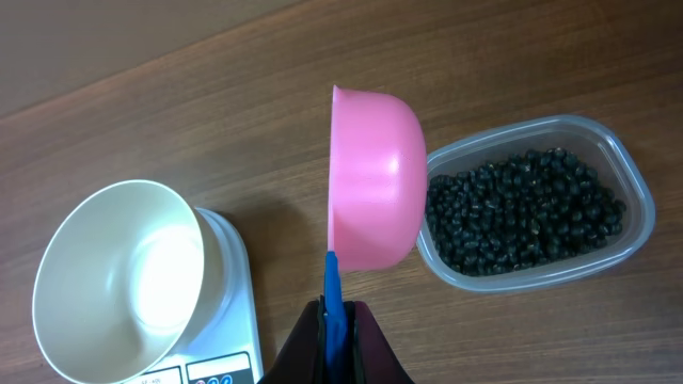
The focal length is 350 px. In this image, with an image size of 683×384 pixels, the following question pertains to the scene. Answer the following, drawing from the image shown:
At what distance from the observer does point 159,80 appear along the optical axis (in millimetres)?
485

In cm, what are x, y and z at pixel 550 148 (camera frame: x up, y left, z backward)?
(3.6, -17.9, -29.0)

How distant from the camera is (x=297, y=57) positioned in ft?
1.44

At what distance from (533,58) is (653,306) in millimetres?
254

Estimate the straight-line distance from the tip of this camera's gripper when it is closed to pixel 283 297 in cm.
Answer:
27.2

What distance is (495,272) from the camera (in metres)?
0.26

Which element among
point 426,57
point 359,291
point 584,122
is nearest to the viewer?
point 584,122

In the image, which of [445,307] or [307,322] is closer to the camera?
[307,322]

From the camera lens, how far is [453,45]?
0.39 meters

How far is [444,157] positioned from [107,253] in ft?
1.10

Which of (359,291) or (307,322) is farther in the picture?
(359,291)

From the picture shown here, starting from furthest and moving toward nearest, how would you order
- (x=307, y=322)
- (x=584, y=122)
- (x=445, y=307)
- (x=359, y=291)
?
(x=359, y=291), (x=445, y=307), (x=584, y=122), (x=307, y=322)

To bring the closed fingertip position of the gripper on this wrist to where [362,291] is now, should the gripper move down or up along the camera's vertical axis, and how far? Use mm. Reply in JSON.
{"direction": "down", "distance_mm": 62}

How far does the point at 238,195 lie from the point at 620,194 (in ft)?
1.16

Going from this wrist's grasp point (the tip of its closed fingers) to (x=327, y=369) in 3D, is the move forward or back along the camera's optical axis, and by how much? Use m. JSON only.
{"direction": "back", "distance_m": 0.022}

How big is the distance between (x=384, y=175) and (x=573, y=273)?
0.663 ft

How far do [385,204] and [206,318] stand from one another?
0.809 ft

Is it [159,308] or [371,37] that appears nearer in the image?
[159,308]

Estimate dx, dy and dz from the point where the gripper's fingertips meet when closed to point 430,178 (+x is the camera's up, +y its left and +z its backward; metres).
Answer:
(0.046, -0.080, -0.203)

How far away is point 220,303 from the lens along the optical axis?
317 mm

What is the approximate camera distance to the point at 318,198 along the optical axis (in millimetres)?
374

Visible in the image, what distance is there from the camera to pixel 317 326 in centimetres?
7.6

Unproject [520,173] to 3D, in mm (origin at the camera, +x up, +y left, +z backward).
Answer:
(15, -151, -285)

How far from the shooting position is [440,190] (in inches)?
11.89

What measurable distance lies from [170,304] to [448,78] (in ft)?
1.23

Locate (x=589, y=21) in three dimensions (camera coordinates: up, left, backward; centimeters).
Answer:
(17.8, -26.4, -35.9)

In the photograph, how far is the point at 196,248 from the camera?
342 millimetres
